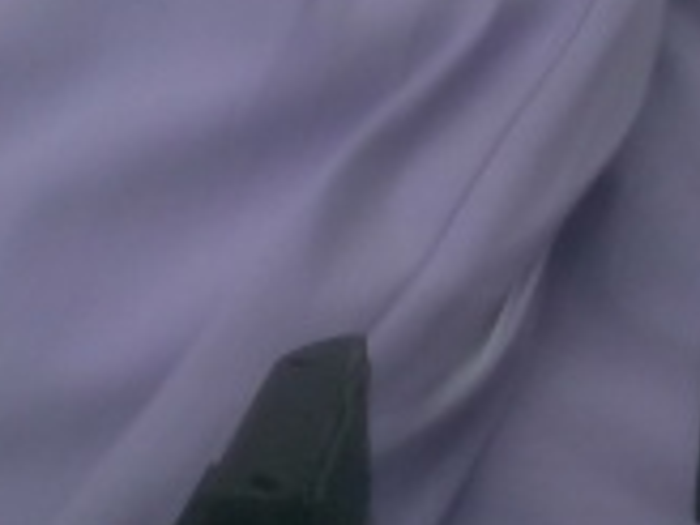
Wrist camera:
Pixel (454, 296) from pixel (121, 510), distance? Measure in cm.
=> Approximately 7.0 cm
Is it the case that pixel (437, 326) is closer to the camera than pixel (19, 125)?
=> Yep
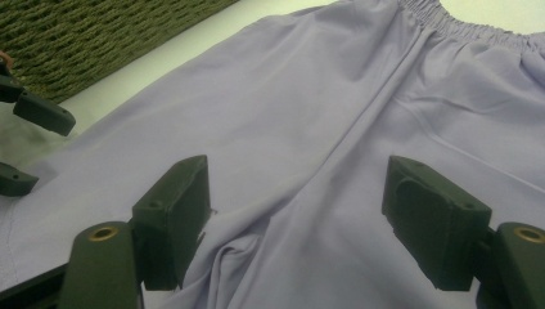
Pixel (292, 58) from pixel (255, 166), distance? Measure in cm.
=> Approximately 11.8 cm
Is it the case that pixel (292, 58) is closer to the camera than pixel (152, 41)?
=> Yep
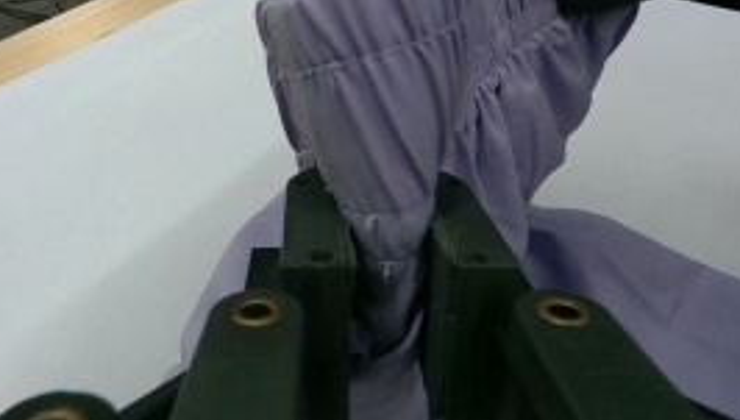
Pixel (463, 82) from pixel (591, 182), distance? Measure in cm.
=> Approximately 22.4 cm
Is it the case that pixel (70, 143) is closer to the camera than pixel (463, 82)?
=> Nope
